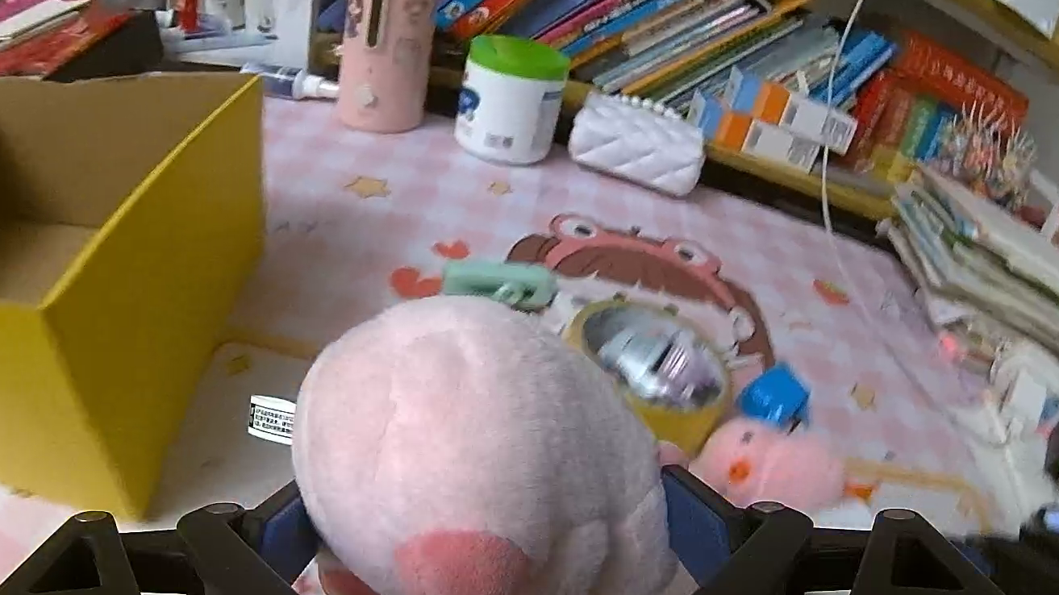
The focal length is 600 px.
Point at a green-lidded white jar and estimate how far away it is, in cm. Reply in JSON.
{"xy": [509, 101], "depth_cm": 48.5}
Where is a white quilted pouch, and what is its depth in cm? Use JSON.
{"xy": [638, 149], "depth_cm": 51.4}
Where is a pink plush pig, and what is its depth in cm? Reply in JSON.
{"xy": [473, 451], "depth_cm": 10.0}
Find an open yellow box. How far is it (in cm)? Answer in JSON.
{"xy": [93, 290], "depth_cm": 16.2}
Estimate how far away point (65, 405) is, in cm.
16.2
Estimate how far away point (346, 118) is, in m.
0.53
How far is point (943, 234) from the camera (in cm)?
43.5
